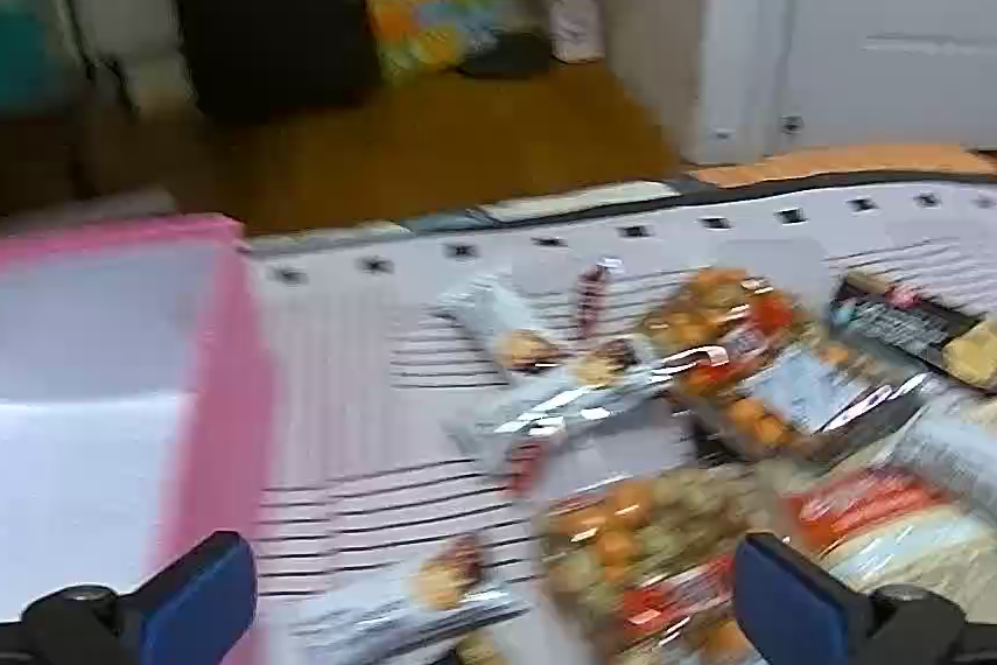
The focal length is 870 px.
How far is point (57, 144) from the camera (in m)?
1.375
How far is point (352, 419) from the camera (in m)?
0.433
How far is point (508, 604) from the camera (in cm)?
34.1
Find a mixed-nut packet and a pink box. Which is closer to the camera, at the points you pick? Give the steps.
Mixed-nut packet: pixel (446, 592), depth ≈ 33.1 cm
Pink box: pixel (37, 413), depth ≈ 44.1 cm
Comparison: 33.1 < 44.1
Answer: mixed-nut packet
